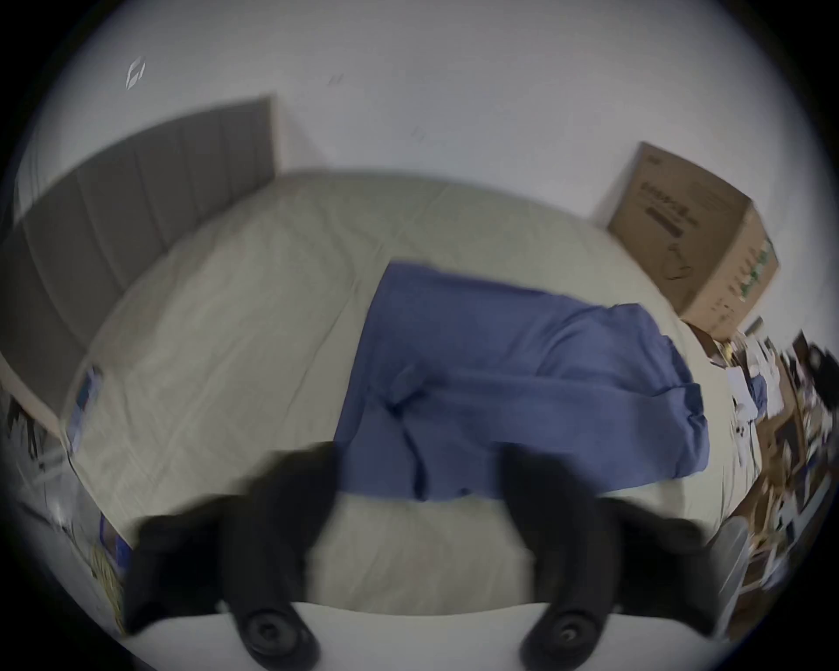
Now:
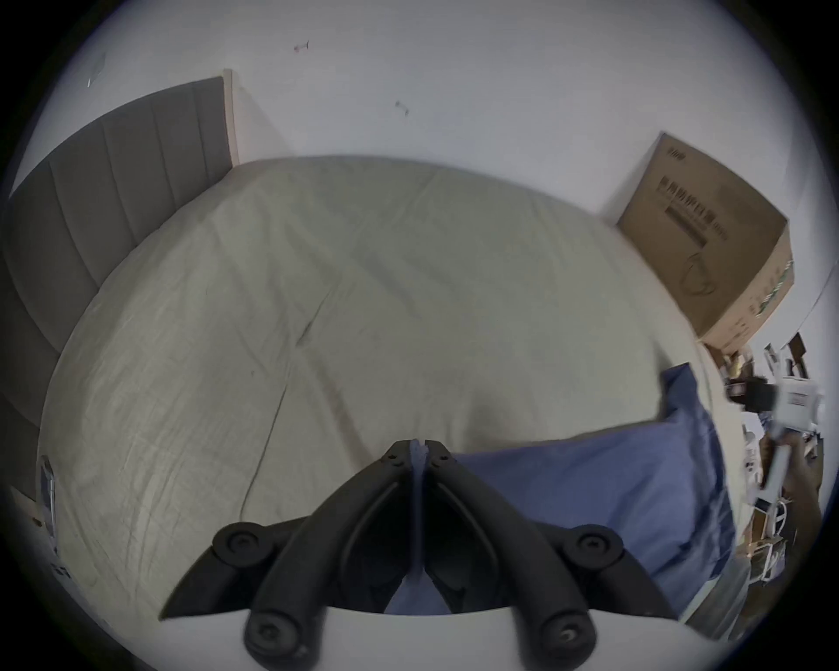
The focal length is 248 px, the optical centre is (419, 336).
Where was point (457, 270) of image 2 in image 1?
[465, 248]
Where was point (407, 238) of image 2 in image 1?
[431, 229]
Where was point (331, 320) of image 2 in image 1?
[386, 269]
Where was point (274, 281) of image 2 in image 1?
[342, 248]
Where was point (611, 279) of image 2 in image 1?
[588, 262]
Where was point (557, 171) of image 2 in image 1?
[549, 182]
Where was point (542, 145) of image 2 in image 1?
[536, 161]
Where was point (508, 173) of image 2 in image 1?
[508, 186]
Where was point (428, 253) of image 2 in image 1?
[445, 238]
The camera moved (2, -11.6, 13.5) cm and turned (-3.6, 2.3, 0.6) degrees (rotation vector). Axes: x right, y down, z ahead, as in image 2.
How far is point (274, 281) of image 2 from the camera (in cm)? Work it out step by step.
Match in image 1: (342, 248)
Lens distortion: too large to triangulate
Estimated depth ≈ 26.5 cm
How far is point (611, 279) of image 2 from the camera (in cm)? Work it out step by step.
Match in image 1: (588, 262)
Lens distortion: too large to triangulate
Estimated depth ≈ 42.1 cm
